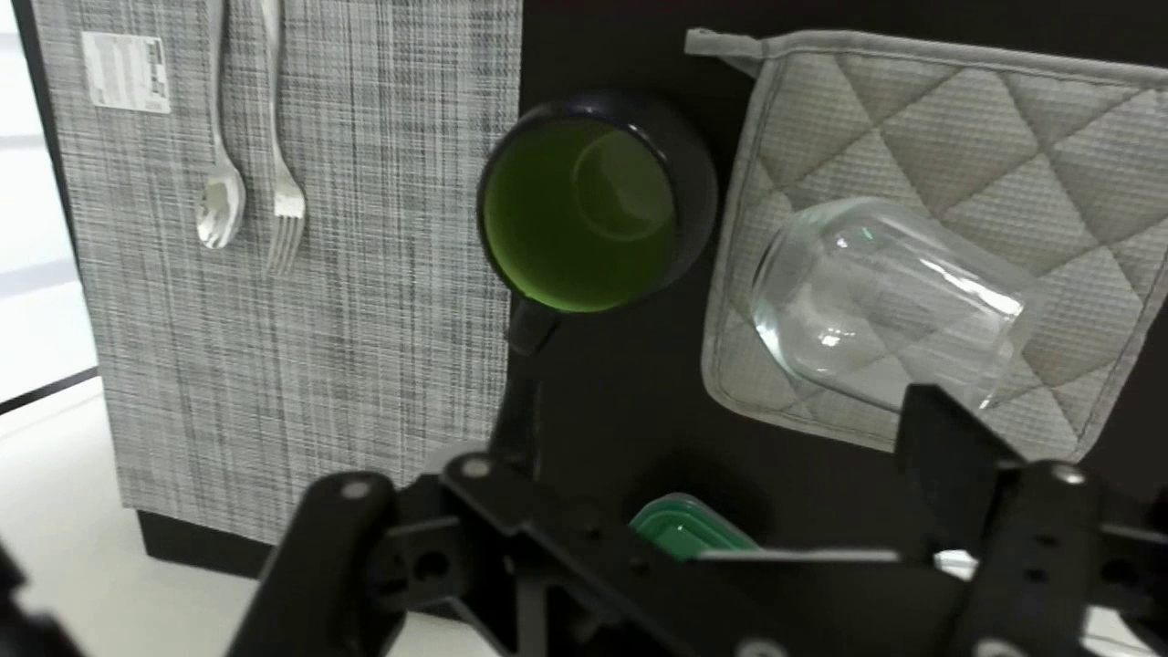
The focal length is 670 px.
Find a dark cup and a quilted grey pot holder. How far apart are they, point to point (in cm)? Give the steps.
Dark cup: at (598, 183), depth ≈ 33.4 cm
Quilted grey pot holder: at (1007, 140), depth ≈ 31.4 cm
Gap across the image ≈ 19.2 cm
Depth gap = 33.4 - 31.4 = 2.0 cm
Distance = sqrt(gap across the image^2 + depth gap^2) = sqrt(19.2^2 + 2.0^2) = 19.3 cm
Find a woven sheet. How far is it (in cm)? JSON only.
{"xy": [306, 375], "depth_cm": 47.4}
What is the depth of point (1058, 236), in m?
0.323
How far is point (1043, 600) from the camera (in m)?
0.079
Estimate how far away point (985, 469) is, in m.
0.126
